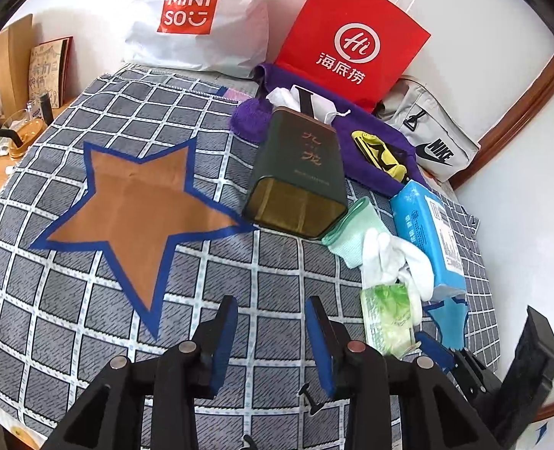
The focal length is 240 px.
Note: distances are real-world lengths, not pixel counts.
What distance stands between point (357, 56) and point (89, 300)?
51.5 centimetres

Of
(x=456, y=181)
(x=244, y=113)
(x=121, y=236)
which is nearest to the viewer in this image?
(x=121, y=236)

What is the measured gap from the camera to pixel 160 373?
0.06m

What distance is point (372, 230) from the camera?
21.4cm

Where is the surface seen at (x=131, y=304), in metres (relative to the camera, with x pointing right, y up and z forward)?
(-0.104, -0.055, 0.136)

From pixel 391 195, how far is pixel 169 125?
12.77 inches

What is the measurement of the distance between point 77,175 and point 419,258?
35.8 cm

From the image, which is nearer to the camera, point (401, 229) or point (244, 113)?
point (244, 113)

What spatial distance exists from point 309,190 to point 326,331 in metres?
0.12

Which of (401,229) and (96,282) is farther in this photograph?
(401,229)

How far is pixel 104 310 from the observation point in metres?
0.12

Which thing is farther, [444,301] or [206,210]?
[444,301]

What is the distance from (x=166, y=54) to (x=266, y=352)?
1.426 feet

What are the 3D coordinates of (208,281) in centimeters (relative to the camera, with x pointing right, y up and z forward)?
(-5.2, -4.2, 16.9)

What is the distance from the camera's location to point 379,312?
19.3cm

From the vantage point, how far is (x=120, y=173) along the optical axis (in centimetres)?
18.1

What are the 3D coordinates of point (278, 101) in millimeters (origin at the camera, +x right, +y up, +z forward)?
(3, 174, 297)

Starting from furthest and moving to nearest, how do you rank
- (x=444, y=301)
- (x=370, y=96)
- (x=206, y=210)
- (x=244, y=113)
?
(x=370, y=96)
(x=444, y=301)
(x=244, y=113)
(x=206, y=210)

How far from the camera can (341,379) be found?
0.06 metres

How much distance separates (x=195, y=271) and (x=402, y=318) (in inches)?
7.76

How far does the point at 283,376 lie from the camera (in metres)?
0.15

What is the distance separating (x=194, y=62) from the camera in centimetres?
30.0

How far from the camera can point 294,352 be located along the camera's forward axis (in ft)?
0.54
